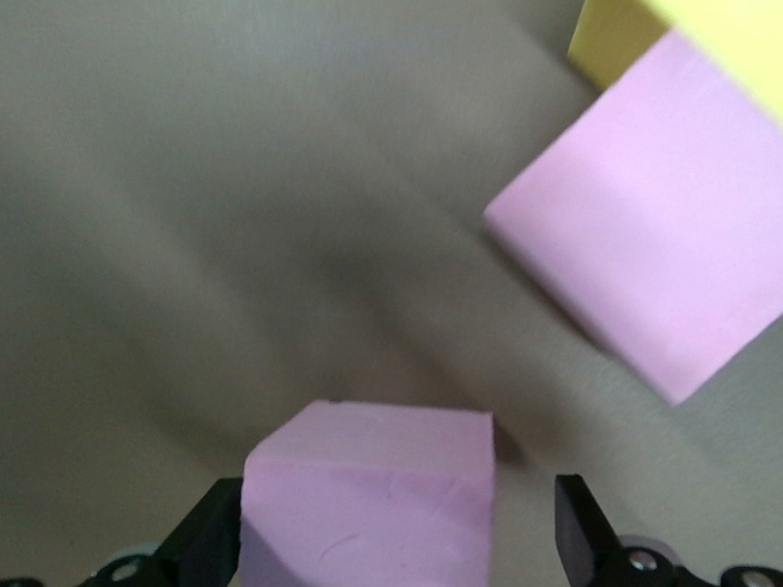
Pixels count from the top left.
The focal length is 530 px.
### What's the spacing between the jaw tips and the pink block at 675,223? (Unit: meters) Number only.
0.110

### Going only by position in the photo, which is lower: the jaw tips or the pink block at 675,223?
the jaw tips

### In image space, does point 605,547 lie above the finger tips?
no

